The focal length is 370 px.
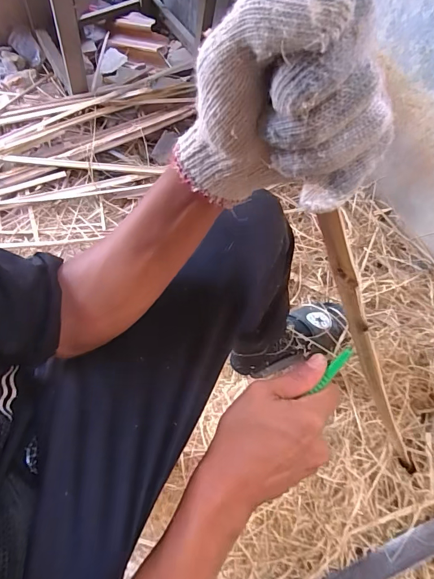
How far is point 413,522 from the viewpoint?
2.168 feet

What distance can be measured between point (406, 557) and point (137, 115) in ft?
3.629

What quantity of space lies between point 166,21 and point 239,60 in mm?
1483

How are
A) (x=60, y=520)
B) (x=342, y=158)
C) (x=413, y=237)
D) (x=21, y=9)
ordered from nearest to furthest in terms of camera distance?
(x=342, y=158), (x=60, y=520), (x=413, y=237), (x=21, y=9)

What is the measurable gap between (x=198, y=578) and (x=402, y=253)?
82.4 centimetres

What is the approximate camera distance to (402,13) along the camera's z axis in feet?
2.071

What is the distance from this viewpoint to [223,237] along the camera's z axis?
1.147 ft

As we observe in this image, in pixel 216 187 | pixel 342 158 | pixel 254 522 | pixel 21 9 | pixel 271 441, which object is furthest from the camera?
pixel 21 9

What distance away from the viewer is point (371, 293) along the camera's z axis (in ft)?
2.838

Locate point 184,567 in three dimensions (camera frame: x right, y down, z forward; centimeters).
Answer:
(-2.5, 18.1, 28.0)

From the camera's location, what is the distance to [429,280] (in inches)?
34.74

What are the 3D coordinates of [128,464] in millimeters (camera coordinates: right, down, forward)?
(-81, 151, 351)

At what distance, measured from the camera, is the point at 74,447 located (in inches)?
14.15

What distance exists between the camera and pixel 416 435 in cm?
73.7

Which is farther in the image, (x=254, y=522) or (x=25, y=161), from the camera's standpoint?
(x=25, y=161)

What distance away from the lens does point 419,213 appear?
85.4cm

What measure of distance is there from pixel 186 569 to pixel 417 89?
0.800m

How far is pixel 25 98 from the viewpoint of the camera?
40.50 inches

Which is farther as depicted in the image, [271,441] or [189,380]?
[189,380]

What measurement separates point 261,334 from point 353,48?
1.582 feet

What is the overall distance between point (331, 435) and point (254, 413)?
0.484 metres

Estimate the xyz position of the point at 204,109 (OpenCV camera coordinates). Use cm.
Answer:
(-0.6, -8.9, 17.3)

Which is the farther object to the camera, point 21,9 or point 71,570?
point 21,9
